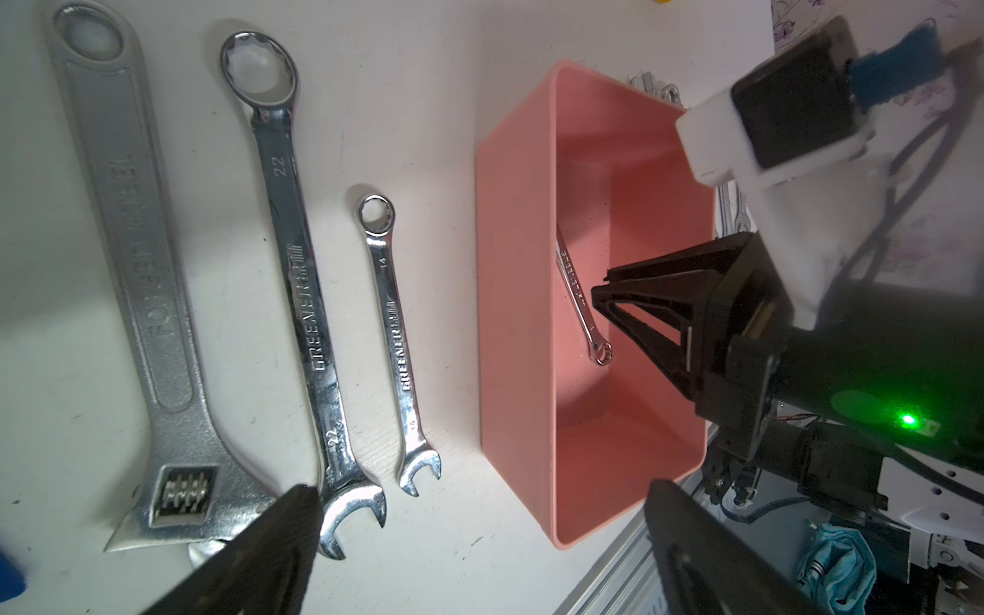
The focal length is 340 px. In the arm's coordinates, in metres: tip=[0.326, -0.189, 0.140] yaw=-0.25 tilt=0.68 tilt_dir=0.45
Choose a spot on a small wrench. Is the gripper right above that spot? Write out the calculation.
Small wrench: at (599, 349)
Spot straight below the gripper: (372, 385)
Error right in the image ≈ 0.195 m
Error up in the image ≈ 0.002 m
Image right, in the arm's axes = (cos(yaw), sin(yaw)) = (cos(-0.25), sin(-0.25)) = (0.969, -0.247)
Image up, in the arm's axes = (-sin(yaw), cos(yaw)) = (0.247, 0.969)
Move = error right × image right + error up × image up = 0.195 × (0.969, -0.247) + 0.002 × (0.247, 0.969) = (0.189, -0.046) m
Goal = tip + move = (0.326, -0.189) + (0.189, -0.046) = (0.515, -0.235) m
Distance to move = √(0.189² + (-0.046)²) = 0.195 m
Lined up (within 0.02 m)? 0.195 ≥ 0.02, so no
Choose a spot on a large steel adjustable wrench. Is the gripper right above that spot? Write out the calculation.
Large steel adjustable wrench: at (203, 498)
Spot straight below the gripper: (372, 385)
Error right in the image ≈ -0.079 m
Error up in the image ≈ -0.036 m
Image right, in the arm's axes = (cos(yaw), sin(yaw)) = (cos(-0.25), sin(-0.25)) = (0.969, -0.247)
Image up, in the arm's axes = (-sin(yaw), cos(yaw)) = (0.247, 0.969)
Move = error right × image right + error up × image up = -0.079 × (0.969, -0.247) + (-0.036) × (0.247, 0.969) = (-0.085, -0.015) m
Goal = tip + move = (0.326, -0.189) + (-0.085, -0.015) = (0.241, -0.204) m
Distance to move = √((-0.085)² + (-0.015)²) = 0.086 m
Lined up (within 0.02 m)? 0.086 ≥ 0.02, so no
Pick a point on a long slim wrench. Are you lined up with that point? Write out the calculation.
Long slim wrench: at (350, 492)
Spot straight below the gripper: (372, 385)
Error right in the image ≈ -0.014 m
Error up in the image ≈ -0.056 m
Image right, in the arm's axes = (cos(yaw), sin(yaw)) = (cos(-0.25), sin(-0.25)) = (0.969, -0.247)
Image up, in the arm's axes = (-sin(yaw), cos(yaw)) = (0.247, 0.969)
Move = error right × image right + error up × image up = -0.014 × (0.969, -0.247) + (-0.056) × (0.247, 0.969) = (-0.027, -0.051) m
Goal = tip + move = (0.326, -0.189) + (-0.027, -0.051) = (0.299, -0.240) m
Distance to move = √((-0.027)² + (-0.051)²) = 0.058 m
Lined up (within 0.02 m)? 0.058 ≥ 0.02, so no
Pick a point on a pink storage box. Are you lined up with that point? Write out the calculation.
Pink storage box: at (589, 430)
Spot straight below the gripper: (372, 385)
Error right in the image ≈ 0.178 m
Error up in the image ≈ -0.061 m
Image right, in the arm's axes = (cos(yaw), sin(yaw)) = (cos(-0.25), sin(-0.25)) = (0.969, -0.247)
Image up, in the arm's axes = (-sin(yaw), cos(yaw)) = (0.247, 0.969)
Move = error right × image right + error up × image up = 0.178 × (0.969, -0.247) + (-0.061) × (0.247, 0.969) = (0.157, -0.103) m
Goal = tip + move = (0.326, -0.189) + (0.157, -0.103) = (0.483, -0.292) m
Distance to move = √(0.157² + (-0.103)²) = 0.188 m
Lined up (within 0.02 m)? 0.188 ≥ 0.02, so no
